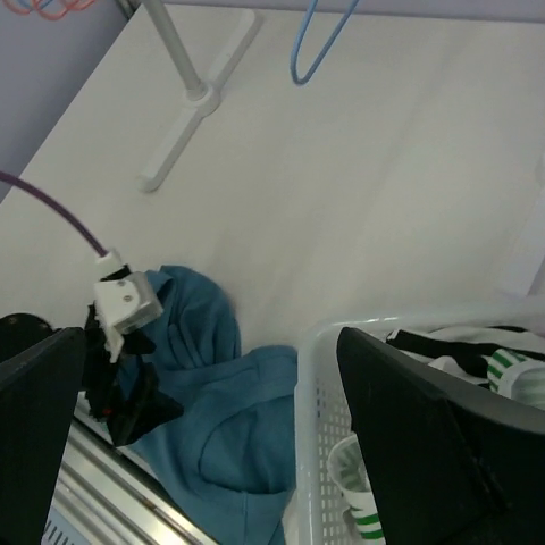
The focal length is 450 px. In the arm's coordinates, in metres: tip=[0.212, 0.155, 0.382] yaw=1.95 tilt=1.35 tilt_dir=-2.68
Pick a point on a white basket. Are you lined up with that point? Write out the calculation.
White basket: pixel (320, 405)
Spot straight below the gripper: (337, 437)
Error right in the image ~ -0.008 m
Error up in the image ~ 0.025 m
Image right, in the arm's axes = (cos(yaw), sin(yaw)) = (cos(1.95), sin(1.95)) = (-0.370, 0.929)
Image up, in the arm's axes = (-sin(yaw), cos(yaw)) = (-0.929, -0.370)
Move = error right * image right + error up * image up = -0.008 * (-0.370, 0.929) + 0.025 * (-0.929, -0.370) = (-0.020, -0.017) m
Target = tip + move = (0.212, 0.155) + (-0.020, -0.017) = (0.192, 0.138) m
Length of the move = sqrt((-0.020)**2 + (-0.017)**2) = 0.026 m
Lined up (within 0.02 m)? 0.026 >= 0.02, so no
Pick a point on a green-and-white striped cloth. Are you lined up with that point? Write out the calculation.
Green-and-white striped cloth: pixel (345, 468)
Spot straight below the gripper: (337, 437)
Error right in the image ~ 0.009 m
Error up in the image ~ -0.029 m
Image right, in the arm's axes = (cos(yaw), sin(yaw)) = (cos(1.95), sin(1.95)) = (-0.370, 0.929)
Image up, in the arm's axes = (-sin(yaw), cos(yaw)) = (-0.929, -0.370)
Move = error right * image right + error up * image up = 0.009 * (-0.370, 0.929) + (-0.029) * (-0.929, -0.370) = (0.024, 0.019) m
Target = tip + move = (0.212, 0.155) + (0.024, 0.019) = (0.236, 0.174) m
Length of the move = sqrt(0.024**2 + 0.019**2) = 0.031 m
Lined up (within 0.02 m)? 0.031 >= 0.02, so no
